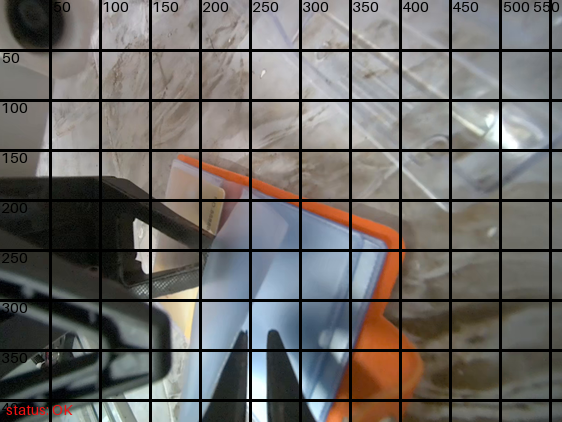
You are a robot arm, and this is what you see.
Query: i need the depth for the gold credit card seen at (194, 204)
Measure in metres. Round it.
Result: roughly 0.14 m
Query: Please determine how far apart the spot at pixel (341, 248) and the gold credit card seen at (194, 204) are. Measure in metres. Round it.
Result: roughly 0.09 m
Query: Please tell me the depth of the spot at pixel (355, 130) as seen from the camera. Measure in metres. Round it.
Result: roughly 0.10 m
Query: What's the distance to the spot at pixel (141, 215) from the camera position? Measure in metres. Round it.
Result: roughly 0.11 m
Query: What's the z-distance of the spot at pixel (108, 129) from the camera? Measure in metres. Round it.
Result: roughly 0.22 m
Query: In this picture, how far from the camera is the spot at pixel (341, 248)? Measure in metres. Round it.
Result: roughly 0.10 m
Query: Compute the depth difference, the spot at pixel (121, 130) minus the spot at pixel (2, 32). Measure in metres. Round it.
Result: roughly 0.15 m
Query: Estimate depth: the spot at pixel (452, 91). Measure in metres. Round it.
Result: roughly 0.09 m
